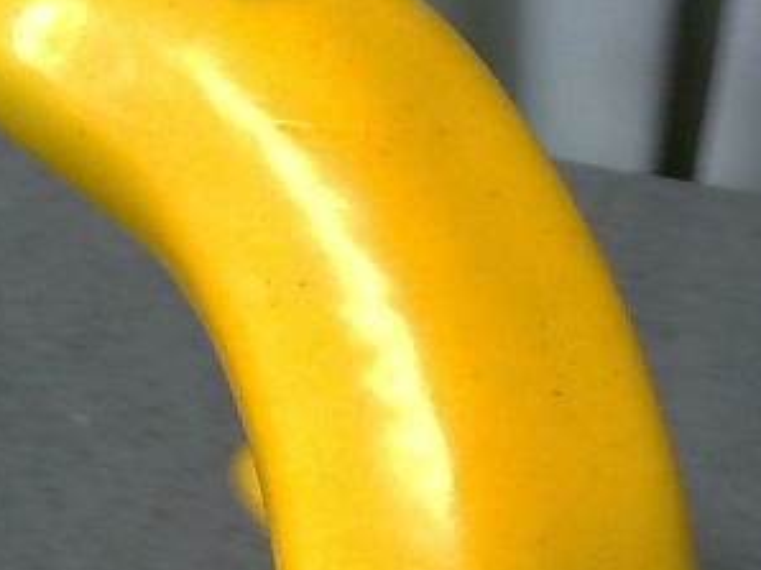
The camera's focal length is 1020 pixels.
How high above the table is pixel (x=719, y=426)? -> 0.000m.
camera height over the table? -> 0.289m.
